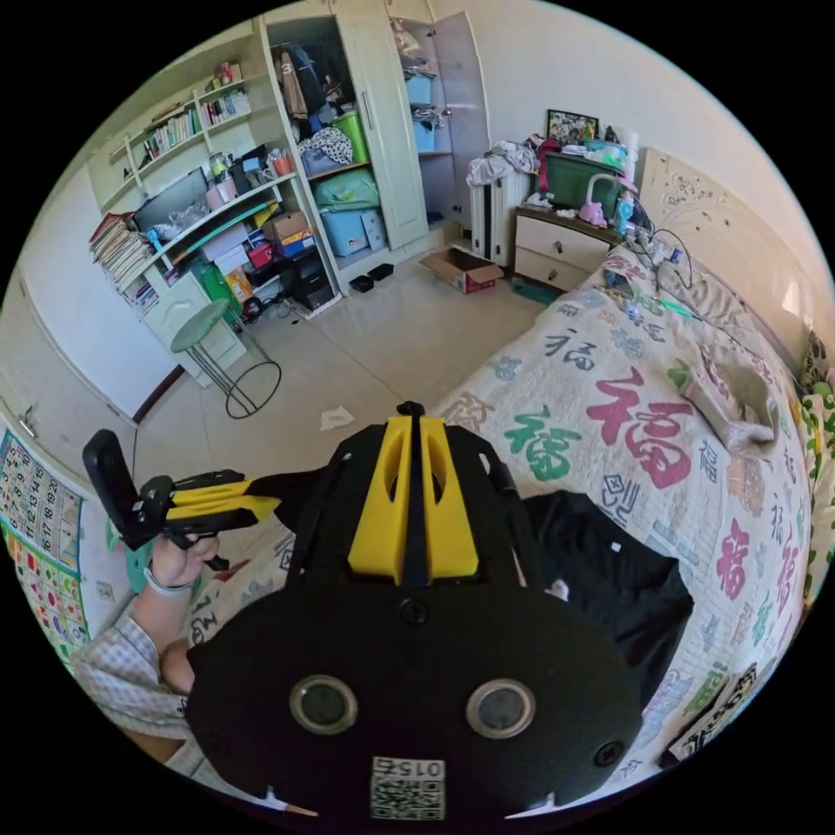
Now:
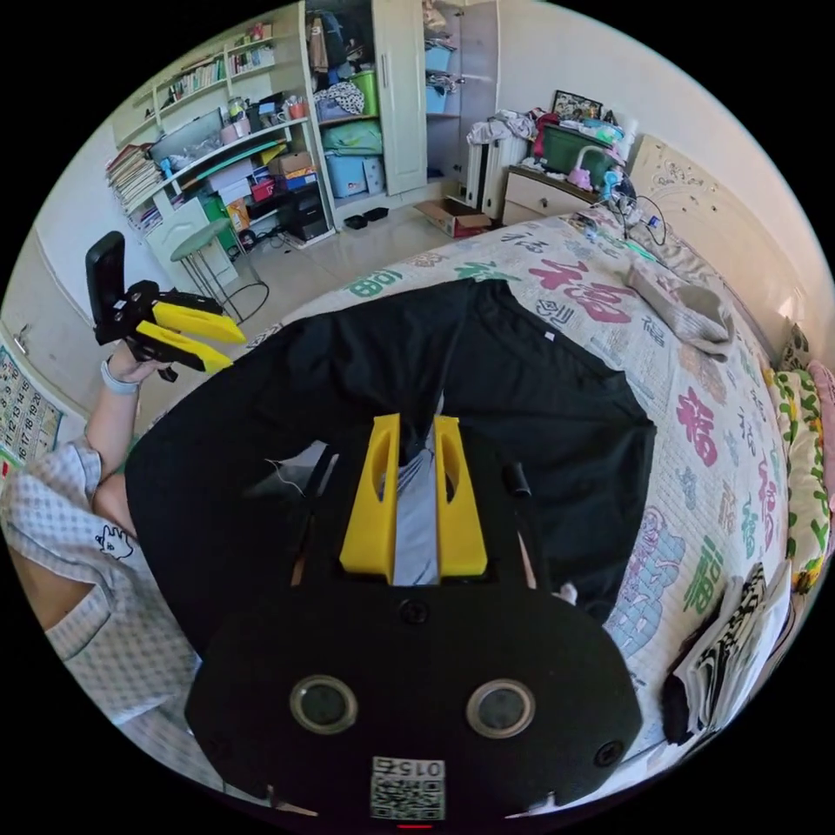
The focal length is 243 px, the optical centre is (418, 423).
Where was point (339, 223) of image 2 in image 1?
[345, 286]
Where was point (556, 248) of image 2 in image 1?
[605, 350]
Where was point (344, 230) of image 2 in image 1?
[351, 294]
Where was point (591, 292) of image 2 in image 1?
[650, 425]
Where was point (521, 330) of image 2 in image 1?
[587, 545]
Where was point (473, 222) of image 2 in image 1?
[485, 275]
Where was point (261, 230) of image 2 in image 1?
[266, 297]
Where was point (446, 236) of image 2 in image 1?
[457, 291]
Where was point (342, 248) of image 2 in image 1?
[351, 313]
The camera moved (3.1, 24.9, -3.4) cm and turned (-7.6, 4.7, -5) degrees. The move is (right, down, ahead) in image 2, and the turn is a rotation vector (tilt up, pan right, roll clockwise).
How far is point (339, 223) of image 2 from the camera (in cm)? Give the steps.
Match in image 1: (345, 286)
Lens distortion: too large to triangulate
Depth by eye ≈ 135.5 cm
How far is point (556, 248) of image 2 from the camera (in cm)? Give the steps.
Match in image 1: (605, 350)
Lens distortion: too large to triangulate
Depth by eye ≈ 43.8 cm
